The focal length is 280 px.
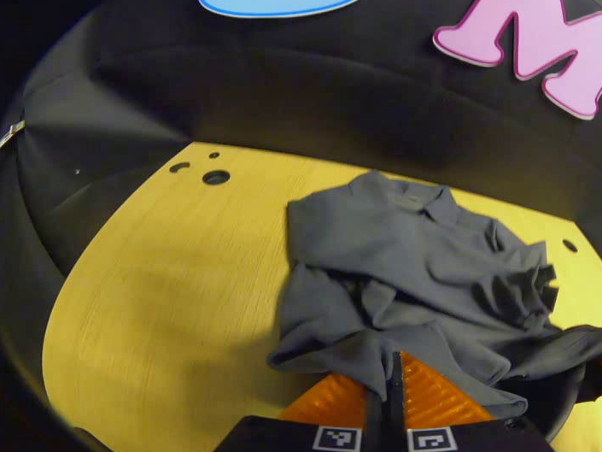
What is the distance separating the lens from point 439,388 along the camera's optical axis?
0.08 metres

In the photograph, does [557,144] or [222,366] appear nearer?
[222,366]

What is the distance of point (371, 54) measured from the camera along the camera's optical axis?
328 millimetres

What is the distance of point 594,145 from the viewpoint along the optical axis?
0.940ft

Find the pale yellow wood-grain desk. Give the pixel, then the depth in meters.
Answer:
[166,298], 0.305 meters

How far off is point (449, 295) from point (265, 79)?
1.567 ft

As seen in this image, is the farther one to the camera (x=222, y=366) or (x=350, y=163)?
(x=350, y=163)

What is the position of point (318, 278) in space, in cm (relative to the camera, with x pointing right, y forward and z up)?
(2.0, 32.6, -7.2)

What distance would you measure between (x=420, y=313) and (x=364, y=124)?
0.37 meters

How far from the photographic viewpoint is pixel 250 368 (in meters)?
0.25

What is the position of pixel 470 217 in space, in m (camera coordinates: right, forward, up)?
(0.332, 0.467, 0.022)

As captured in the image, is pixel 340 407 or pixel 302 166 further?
pixel 302 166

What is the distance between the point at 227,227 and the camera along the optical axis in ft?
1.34

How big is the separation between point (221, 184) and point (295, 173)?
0.486 feet

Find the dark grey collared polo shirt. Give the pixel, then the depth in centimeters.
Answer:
[413, 281], 29.7 centimeters

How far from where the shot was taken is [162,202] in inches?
17.93

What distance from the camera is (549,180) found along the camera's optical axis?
16.30 inches

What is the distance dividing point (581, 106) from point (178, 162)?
817 mm

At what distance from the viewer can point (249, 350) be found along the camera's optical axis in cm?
26.3
